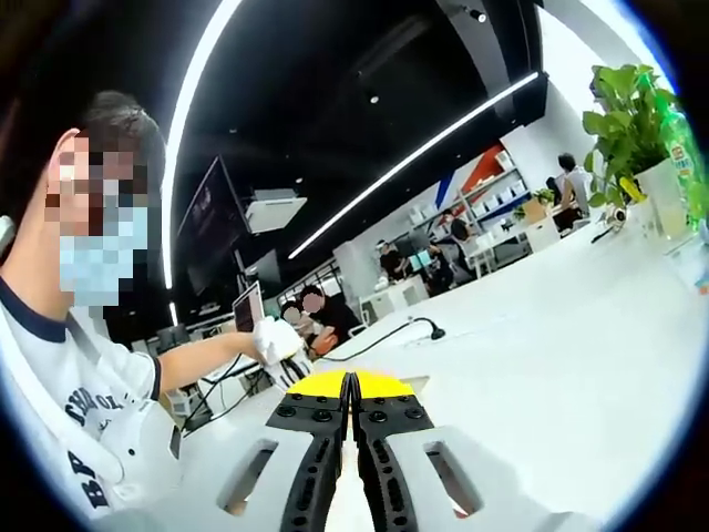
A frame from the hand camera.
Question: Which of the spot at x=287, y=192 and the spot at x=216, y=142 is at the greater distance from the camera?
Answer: The spot at x=287, y=192 is more distant.

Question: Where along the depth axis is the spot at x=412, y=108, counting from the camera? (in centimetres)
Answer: Maybe 286 centimetres.

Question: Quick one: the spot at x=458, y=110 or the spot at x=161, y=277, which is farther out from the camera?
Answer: I think the spot at x=161, y=277.

